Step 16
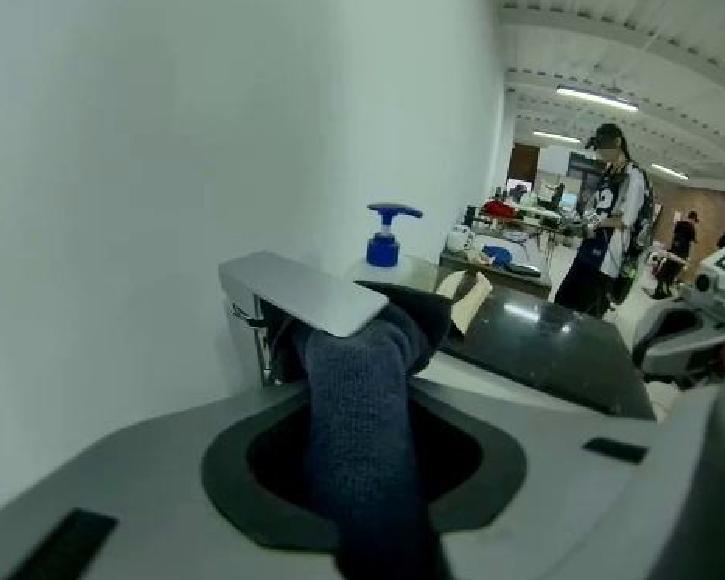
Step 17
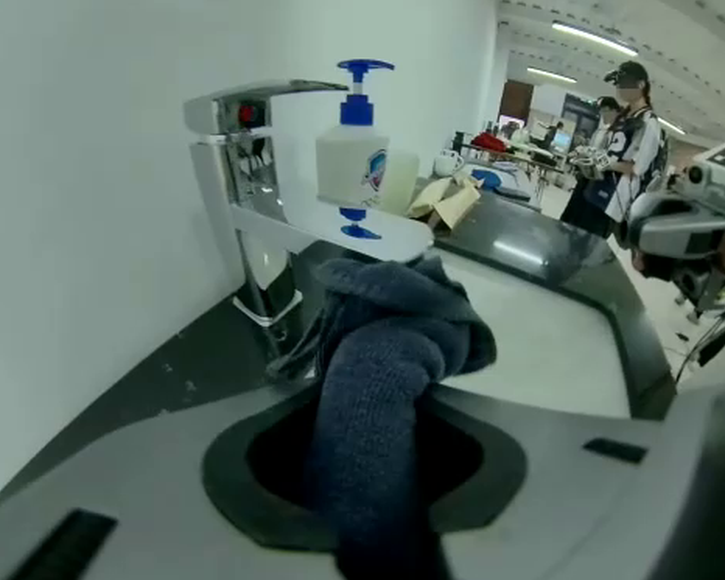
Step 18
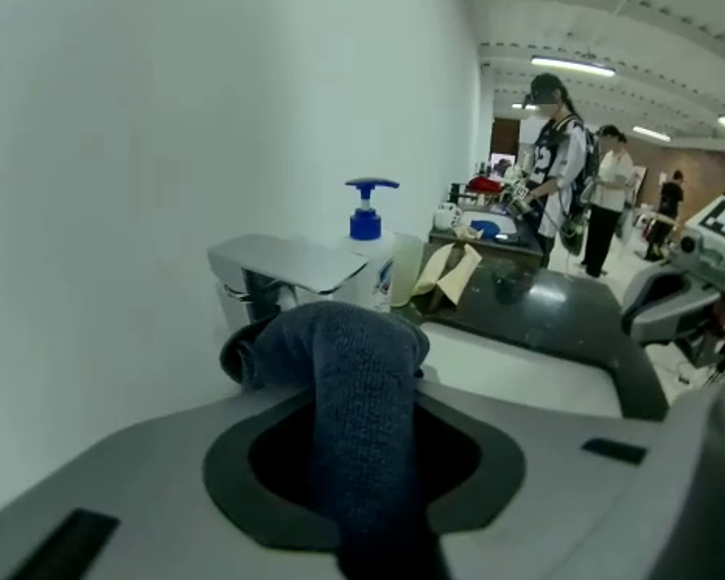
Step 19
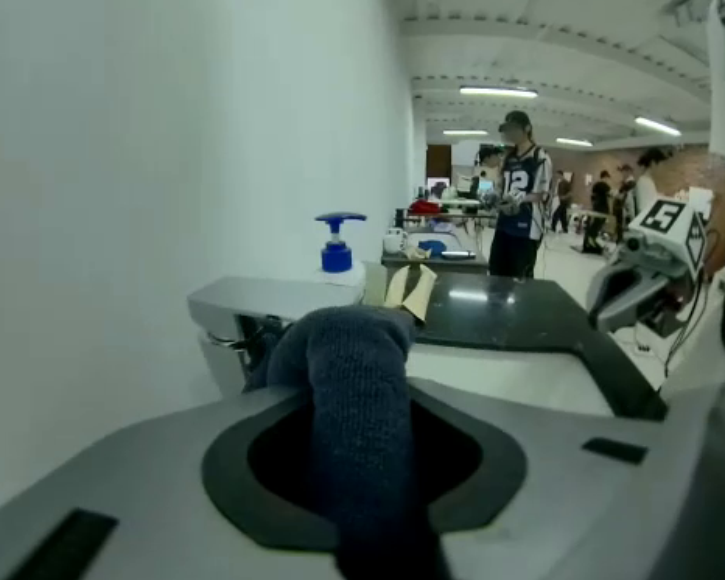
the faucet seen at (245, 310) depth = 10.9 cm
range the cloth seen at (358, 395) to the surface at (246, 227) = 21.9 cm
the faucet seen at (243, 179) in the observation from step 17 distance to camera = 11.8 cm
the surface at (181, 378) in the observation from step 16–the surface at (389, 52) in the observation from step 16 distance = 49.3 cm
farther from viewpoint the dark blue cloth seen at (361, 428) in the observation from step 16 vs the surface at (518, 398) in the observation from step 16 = the surface at (518, 398) in the observation from step 16
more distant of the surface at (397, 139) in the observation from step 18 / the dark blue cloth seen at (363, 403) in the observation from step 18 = the surface at (397, 139) in the observation from step 18
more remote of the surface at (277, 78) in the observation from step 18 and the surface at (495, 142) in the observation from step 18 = the surface at (495, 142) in the observation from step 18
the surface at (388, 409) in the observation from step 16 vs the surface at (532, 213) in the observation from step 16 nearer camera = the surface at (388, 409) in the observation from step 16
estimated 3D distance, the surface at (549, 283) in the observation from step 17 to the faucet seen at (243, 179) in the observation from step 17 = 36.7 cm
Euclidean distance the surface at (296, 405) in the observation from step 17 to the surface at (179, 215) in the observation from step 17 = 19.0 cm
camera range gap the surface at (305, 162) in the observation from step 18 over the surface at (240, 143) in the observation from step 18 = 8.1 cm
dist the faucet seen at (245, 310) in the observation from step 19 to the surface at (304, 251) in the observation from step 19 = 26.6 cm
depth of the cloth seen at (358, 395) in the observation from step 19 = 7.4 cm
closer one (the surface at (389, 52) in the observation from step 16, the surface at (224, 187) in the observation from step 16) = the surface at (224, 187) in the observation from step 16
